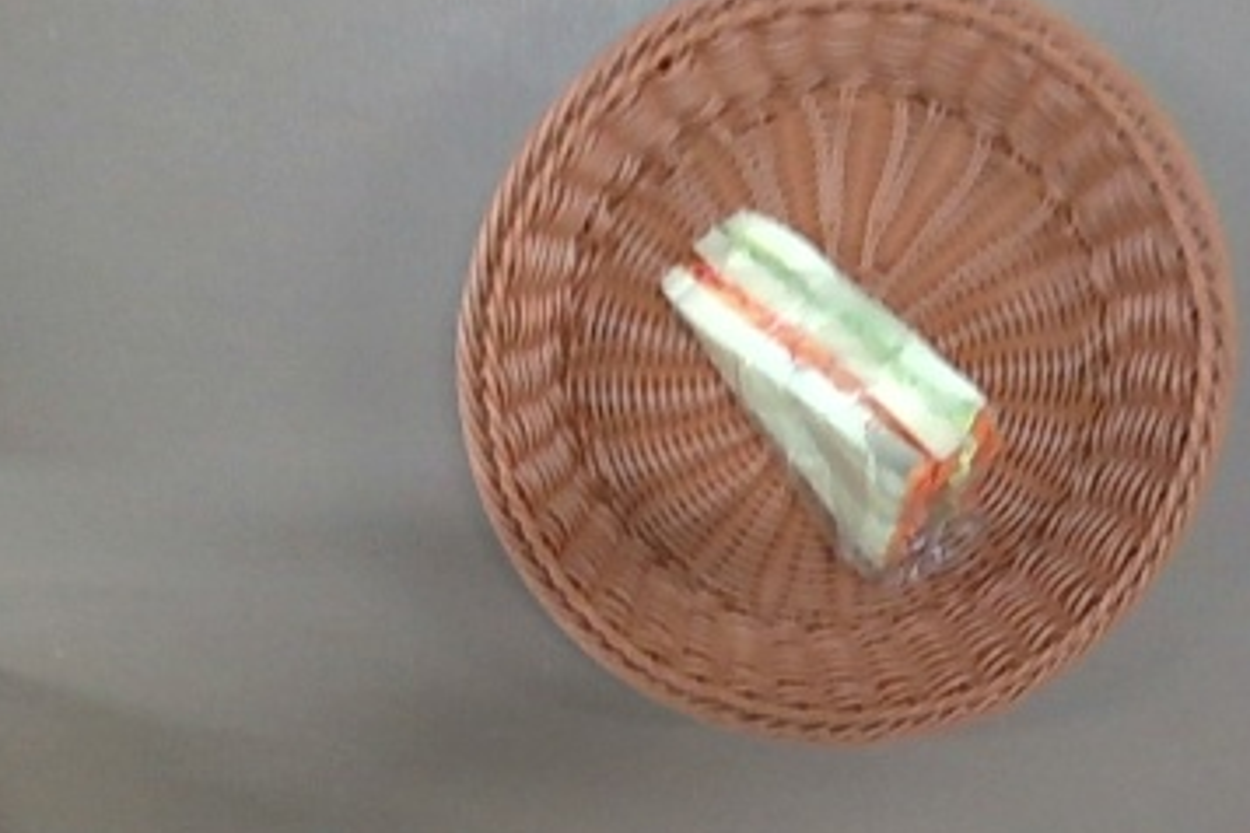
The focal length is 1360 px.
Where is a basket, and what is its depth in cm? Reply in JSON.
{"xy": [628, 523], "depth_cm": 56.7}
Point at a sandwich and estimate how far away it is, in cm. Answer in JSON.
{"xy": [835, 390], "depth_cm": 46.6}
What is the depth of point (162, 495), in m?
0.579
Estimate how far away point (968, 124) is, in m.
0.528
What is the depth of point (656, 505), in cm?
56.6
